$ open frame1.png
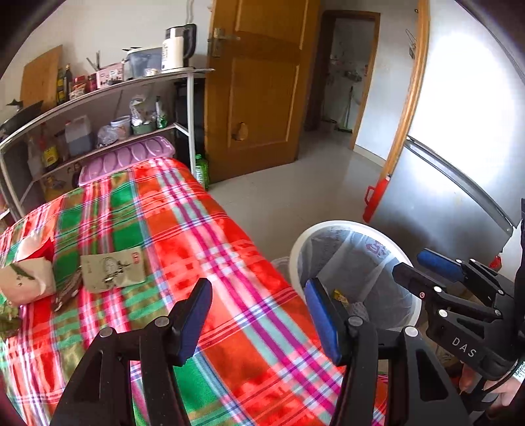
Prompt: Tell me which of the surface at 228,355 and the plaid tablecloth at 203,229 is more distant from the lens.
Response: The plaid tablecloth at 203,229, by depth.

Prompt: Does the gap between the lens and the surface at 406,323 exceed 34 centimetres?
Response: no

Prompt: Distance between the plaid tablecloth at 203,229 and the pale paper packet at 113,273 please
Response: 12.5 centimetres

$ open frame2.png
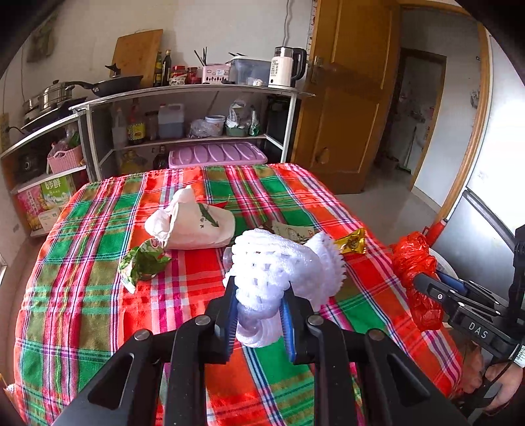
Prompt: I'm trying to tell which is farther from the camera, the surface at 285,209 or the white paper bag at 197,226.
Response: It would be the surface at 285,209.

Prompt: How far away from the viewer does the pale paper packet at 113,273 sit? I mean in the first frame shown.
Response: The pale paper packet at 113,273 sits about 17.7 centimetres away.

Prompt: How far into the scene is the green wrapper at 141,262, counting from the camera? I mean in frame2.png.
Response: Estimated at 18.3 centimetres.

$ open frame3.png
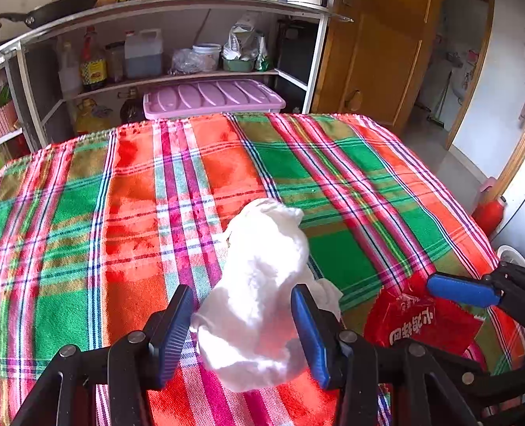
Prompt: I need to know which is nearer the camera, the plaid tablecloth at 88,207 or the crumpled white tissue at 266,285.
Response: Closer: the crumpled white tissue

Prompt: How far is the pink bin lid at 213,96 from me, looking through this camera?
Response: The pink bin lid at 213,96 sits about 84.7 centimetres away.

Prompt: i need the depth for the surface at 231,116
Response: Somewhere near 26.5 centimetres.

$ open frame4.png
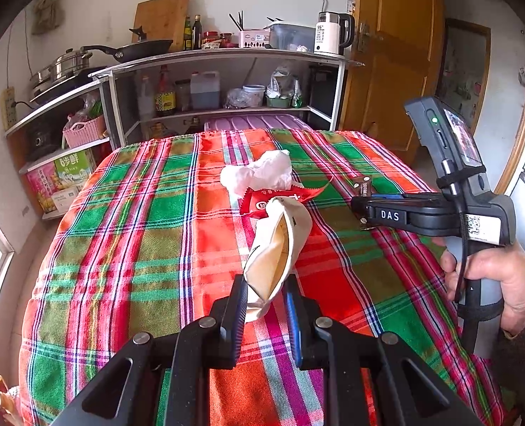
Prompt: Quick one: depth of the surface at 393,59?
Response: That's 85.4 centimetres.

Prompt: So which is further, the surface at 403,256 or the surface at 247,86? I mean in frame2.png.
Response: I think the surface at 247,86.

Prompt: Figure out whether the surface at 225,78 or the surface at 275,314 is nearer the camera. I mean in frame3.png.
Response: The surface at 275,314, by the look of it.

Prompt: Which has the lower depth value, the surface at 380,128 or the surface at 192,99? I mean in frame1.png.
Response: The surface at 192,99 is nearer the lens.

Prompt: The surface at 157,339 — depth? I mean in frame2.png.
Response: That's 6.8 centimetres.

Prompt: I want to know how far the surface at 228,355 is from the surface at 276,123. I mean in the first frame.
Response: Approximately 140.0 centimetres.

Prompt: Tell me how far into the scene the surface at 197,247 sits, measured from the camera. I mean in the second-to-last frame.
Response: That's 14.7 centimetres.

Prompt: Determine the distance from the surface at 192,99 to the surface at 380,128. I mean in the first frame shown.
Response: My estimate is 207.9 centimetres.

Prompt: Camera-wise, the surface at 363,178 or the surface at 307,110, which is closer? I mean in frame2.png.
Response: the surface at 307,110

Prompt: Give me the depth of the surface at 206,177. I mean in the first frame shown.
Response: About 113.8 centimetres.

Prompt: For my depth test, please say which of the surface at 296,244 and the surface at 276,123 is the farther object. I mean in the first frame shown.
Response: That would be the surface at 276,123.

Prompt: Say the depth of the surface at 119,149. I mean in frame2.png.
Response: Looks like 90.9 centimetres.

